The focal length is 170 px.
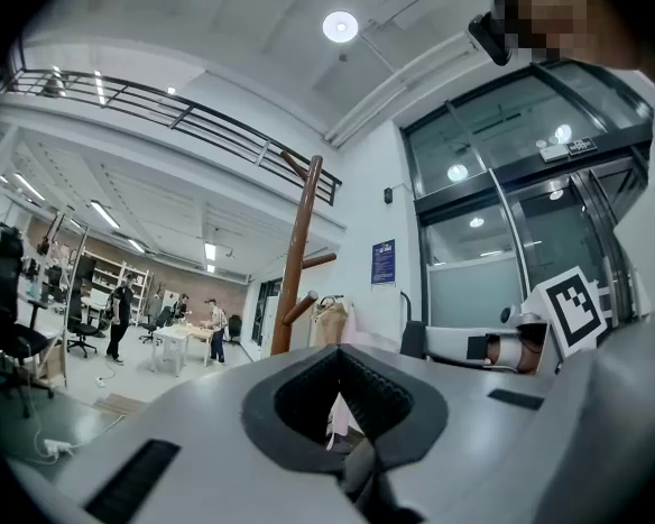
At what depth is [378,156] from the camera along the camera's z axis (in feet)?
7.53

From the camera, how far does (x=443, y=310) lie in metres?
1.43

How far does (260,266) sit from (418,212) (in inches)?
176.23

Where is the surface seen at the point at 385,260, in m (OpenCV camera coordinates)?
(0.608, -0.012, 1.722)

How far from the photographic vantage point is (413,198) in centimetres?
191.0

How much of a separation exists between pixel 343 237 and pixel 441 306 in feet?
5.11

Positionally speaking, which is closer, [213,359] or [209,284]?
[213,359]

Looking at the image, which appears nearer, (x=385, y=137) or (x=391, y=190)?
(x=391, y=190)

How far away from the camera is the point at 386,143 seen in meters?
2.24

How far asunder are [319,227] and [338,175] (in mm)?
1479

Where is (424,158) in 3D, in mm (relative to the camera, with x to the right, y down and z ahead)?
(1454, -1578, 2107)

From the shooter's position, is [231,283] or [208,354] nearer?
[208,354]

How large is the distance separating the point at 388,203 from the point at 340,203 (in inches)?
41.53

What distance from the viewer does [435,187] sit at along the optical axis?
1866 millimetres

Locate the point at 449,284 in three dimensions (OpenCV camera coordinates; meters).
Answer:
(1.216, 0.226, 1.456)

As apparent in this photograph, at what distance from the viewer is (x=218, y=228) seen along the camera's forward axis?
9.385ft

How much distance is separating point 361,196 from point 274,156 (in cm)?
145.5

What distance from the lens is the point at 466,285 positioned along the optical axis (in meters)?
1.32

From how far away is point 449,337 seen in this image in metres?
0.12

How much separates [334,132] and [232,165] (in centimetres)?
236.3

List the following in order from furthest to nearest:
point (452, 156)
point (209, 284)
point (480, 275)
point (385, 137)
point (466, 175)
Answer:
point (209, 284)
point (385, 137)
point (452, 156)
point (466, 175)
point (480, 275)

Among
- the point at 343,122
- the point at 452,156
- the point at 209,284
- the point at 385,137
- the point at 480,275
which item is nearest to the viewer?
the point at 480,275

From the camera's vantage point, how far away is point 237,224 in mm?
2756
